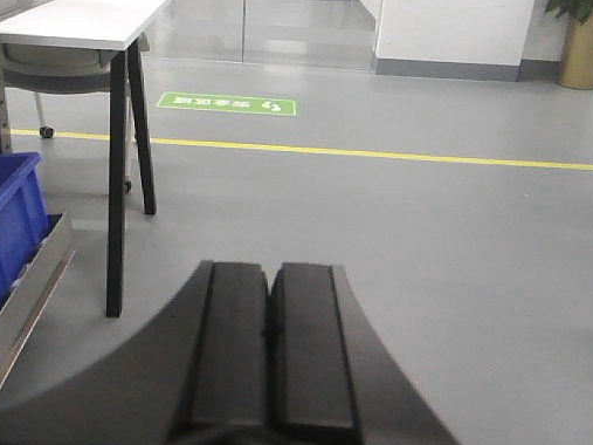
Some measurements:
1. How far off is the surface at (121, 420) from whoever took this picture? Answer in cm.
7.0
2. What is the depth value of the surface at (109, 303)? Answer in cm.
151.0
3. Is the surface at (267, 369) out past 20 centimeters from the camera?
no
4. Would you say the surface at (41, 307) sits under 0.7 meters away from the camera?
no
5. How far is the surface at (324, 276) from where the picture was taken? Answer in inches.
4.5
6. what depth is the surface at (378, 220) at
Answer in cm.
213.2
